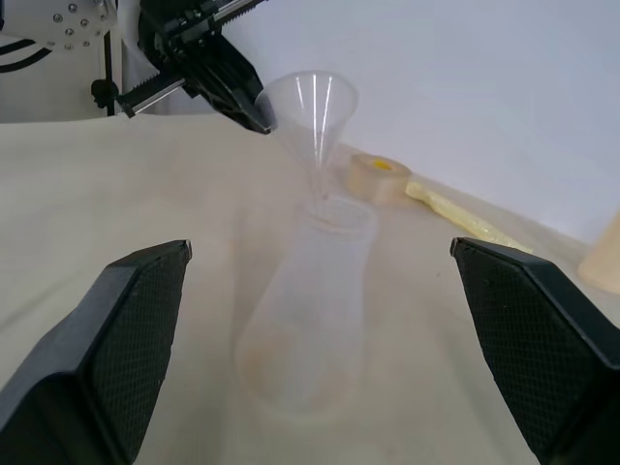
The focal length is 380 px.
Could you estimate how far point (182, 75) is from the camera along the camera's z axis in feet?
0.821

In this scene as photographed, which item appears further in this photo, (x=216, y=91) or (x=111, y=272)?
(x=216, y=91)

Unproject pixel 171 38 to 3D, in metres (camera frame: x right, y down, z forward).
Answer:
(-0.082, -0.118, 0.233)

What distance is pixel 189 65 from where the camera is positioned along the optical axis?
24.1cm

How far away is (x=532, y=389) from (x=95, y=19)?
0.315 m

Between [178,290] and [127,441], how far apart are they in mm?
36

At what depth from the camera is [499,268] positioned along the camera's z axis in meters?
0.079

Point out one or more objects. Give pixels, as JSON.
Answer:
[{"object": "funnel", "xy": [312, 116]}]

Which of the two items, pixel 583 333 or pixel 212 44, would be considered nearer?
pixel 583 333

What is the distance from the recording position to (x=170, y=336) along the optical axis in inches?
3.36

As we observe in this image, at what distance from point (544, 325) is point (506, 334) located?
1.1 centimetres

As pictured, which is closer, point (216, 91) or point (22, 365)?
point (22, 365)

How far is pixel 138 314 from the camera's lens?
0.227 ft

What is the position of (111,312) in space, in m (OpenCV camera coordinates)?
(-0.032, 0.013, 0.063)

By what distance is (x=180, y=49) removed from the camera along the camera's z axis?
0.237m

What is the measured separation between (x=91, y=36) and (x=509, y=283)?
303 millimetres

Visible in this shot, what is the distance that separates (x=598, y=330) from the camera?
6.0 cm

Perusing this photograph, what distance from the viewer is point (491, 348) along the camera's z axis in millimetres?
82
